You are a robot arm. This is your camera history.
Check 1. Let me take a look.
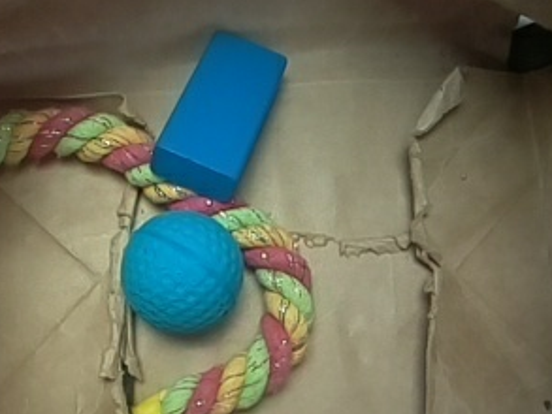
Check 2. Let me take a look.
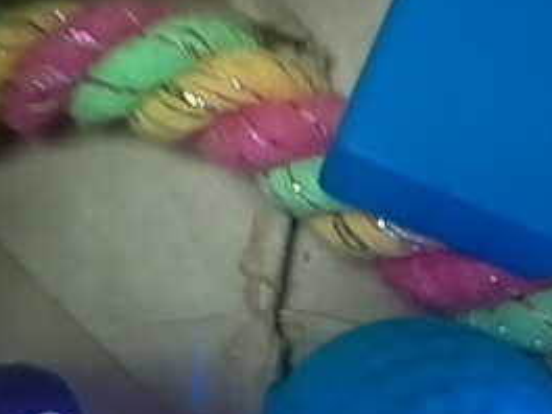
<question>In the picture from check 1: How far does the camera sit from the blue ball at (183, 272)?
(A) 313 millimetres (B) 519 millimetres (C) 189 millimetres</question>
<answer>C</answer>
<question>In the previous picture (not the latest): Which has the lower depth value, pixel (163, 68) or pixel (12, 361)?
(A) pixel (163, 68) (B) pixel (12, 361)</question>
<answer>B</answer>
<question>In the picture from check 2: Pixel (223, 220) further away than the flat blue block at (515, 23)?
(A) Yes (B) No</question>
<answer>A</answer>
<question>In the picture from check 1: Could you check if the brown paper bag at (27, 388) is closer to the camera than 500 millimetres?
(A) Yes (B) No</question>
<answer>A</answer>
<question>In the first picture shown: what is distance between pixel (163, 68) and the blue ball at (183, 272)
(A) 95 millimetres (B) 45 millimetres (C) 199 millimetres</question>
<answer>A</answer>
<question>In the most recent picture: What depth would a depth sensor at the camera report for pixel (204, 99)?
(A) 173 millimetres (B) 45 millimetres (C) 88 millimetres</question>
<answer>C</answer>
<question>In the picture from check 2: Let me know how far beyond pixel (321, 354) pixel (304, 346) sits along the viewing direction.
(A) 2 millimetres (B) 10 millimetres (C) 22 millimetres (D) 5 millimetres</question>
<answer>C</answer>
